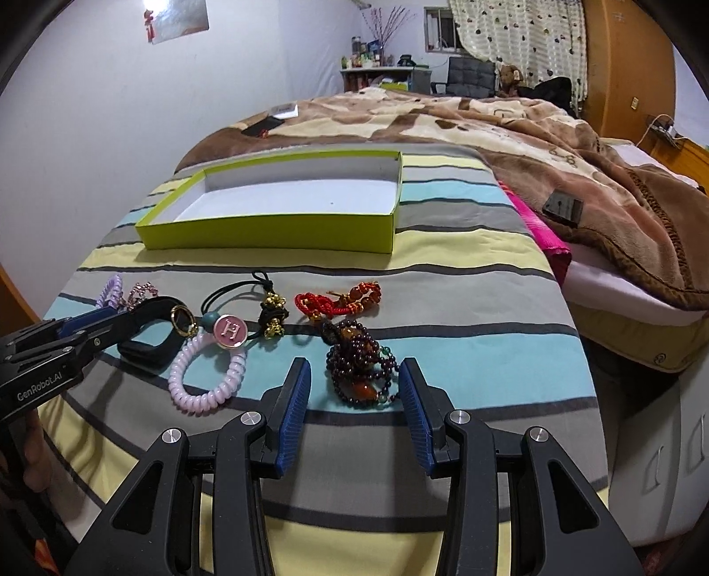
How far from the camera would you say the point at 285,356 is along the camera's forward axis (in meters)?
0.15

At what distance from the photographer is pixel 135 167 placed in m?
1.00

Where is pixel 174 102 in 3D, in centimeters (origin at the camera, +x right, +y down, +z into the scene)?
(-100.7, -110.3, 98.7)

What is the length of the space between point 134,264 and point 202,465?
273mm

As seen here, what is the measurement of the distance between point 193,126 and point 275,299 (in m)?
1.70

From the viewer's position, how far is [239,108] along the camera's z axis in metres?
1.37

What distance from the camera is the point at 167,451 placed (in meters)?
0.06

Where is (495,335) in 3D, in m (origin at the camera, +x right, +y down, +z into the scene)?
(0.082, 0.022, 0.141)

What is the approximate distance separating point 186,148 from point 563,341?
180.3 cm

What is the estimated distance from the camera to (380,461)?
0.338ft

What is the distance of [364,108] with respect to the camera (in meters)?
0.89

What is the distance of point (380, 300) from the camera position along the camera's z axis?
0.551 ft

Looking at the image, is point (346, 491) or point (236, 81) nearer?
point (346, 491)

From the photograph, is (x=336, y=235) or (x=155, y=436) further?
(x=336, y=235)

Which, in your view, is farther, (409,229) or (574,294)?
(574,294)

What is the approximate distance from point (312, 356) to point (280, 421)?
6.9cm

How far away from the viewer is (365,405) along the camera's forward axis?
12.3cm

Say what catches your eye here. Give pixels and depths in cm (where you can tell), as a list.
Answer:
- dark remote (563, 208): 38.0 cm
- pale pink spiral band (208, 377)
- dark bead bracelet (361, 363)
- red knotted bracelet (341, 301)
- empty lime-green box (275, 231): 20.2 cm
